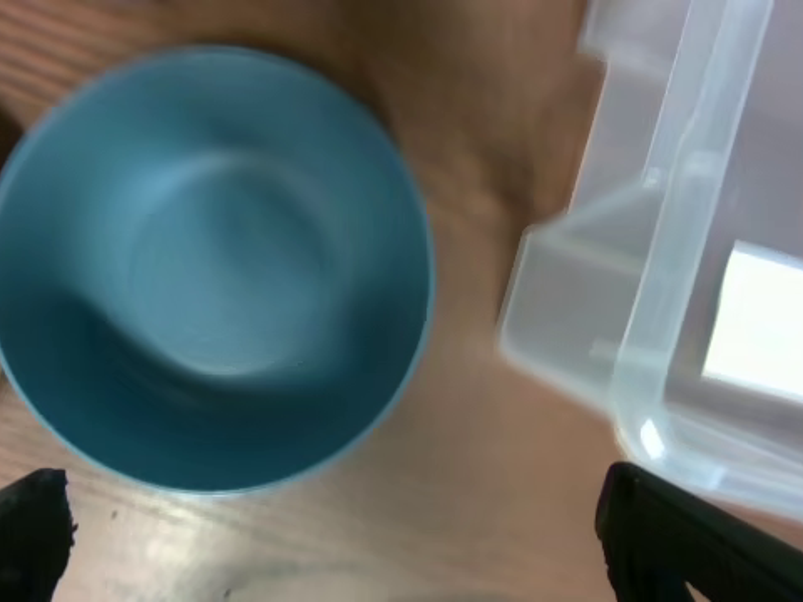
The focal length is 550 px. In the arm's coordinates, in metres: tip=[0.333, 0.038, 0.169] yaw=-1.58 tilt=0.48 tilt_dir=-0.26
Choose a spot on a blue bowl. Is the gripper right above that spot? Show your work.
Blue bowl: at (209, 265)
Spot straight below the gripper: (275, 371)
Gap right in the picture ≈ -0.032 m
Gap up in the picture ≈ 0.053 m
Picture right, in the arm's axes = (cos(yaw), sin(yaw)) = (cos(-1.58), sin(-1.58)) = (-0.009, -1.000)
Picture up, in the arm's axes = (-sin(yaw), cos(yaw)) = (1.000, -0.009)
Move = gap right · picture right + gap up · picture up = -0.032 · (-0.009, -1.000) + 0.053 · (1.000, -0.009) = (0.053, 0.032) m
Goal = tip + move = (0.333, 0.038) + (0.053, 0.032) = (0.386, 0.070) m
Distance to move = √(0.053² + 0.032²) = 0.062 m
Lined up (within 0.02 m)? 0.062 ≥ 0.02, so no
